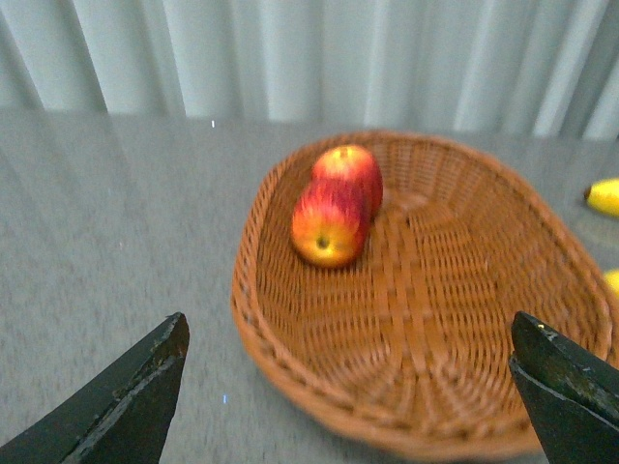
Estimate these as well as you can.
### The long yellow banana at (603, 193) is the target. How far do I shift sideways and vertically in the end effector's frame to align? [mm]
You'd move 299 millimetres to the right and 91 millimetres down.

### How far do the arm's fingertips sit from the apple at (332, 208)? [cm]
19.9 centimetres.

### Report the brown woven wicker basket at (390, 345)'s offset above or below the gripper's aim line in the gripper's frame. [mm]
Shift 126 millimetres down.

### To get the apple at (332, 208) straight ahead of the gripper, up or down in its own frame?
For pointing at the apple at (332, 208), the required vertical shift in the gripper's own frame is down.

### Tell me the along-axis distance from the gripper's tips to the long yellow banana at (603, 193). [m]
Something like 0.292 metres.

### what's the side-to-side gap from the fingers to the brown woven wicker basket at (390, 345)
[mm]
My estimate is 47 millimetres to the right.

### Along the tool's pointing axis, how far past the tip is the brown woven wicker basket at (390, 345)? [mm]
About 114 millimetres.

